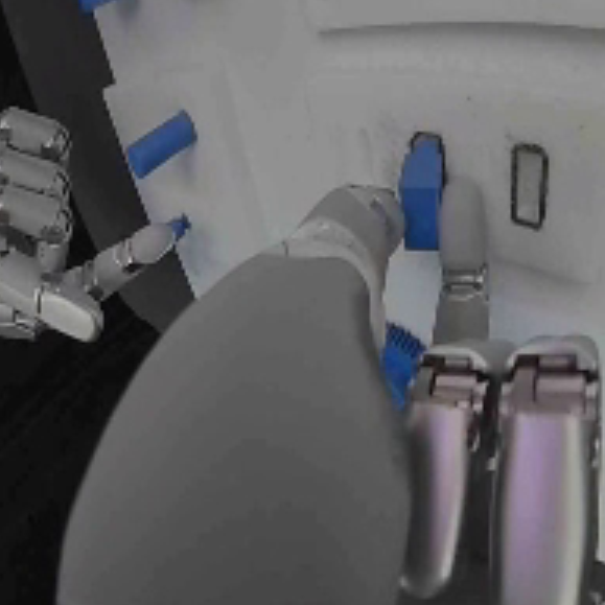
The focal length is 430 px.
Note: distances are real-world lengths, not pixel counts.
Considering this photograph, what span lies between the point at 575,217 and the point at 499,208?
0.03 m

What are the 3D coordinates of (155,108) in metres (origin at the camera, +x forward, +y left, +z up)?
(0.245, 0.093, 0.094)

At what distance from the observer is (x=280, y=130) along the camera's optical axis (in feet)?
0.65

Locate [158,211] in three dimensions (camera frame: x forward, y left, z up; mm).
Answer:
(319, 113, 56)

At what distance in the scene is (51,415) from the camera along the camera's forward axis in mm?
1008

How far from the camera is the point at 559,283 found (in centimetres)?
13.4

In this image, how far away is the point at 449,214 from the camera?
0.410 ft

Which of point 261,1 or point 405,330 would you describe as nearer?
point 261,1

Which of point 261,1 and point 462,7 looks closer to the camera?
point 462,7

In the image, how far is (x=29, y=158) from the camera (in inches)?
8.65

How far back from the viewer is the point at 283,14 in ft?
0.53

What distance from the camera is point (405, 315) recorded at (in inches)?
8.06

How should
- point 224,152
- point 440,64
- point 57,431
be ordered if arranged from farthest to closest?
point 57,431 > point 224,152 > point 440,64

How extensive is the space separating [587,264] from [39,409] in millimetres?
1237

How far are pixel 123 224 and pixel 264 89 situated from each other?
342 millimetres

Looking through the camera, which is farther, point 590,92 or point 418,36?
point 418,36

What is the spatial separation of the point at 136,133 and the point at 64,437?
912mm

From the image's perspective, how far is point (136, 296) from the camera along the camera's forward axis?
59.9 cm

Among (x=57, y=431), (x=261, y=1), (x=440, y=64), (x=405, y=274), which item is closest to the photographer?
(x=440, y=64)

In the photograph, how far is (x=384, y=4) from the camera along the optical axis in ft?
0.40

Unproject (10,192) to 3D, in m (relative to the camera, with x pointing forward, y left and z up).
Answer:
(0.207, 0.165, 0.048)

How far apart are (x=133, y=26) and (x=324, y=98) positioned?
17.0cm

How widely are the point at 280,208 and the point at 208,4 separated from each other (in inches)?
3.68
